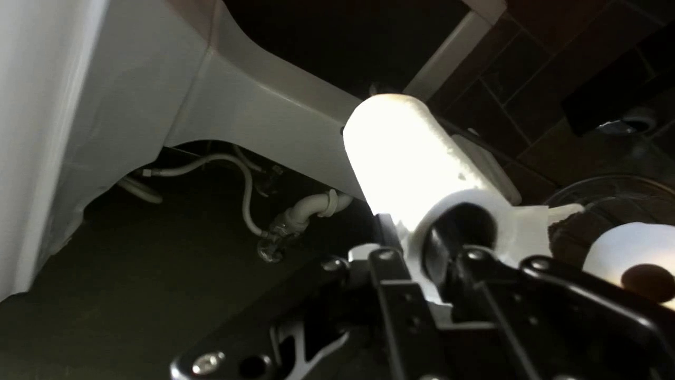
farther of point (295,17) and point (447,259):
Point (295,17)
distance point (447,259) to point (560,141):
32.3 inches
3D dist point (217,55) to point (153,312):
15.4 inches
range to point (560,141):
32.5 inches
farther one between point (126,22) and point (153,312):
Point (153,312)
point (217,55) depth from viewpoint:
22.3 inches
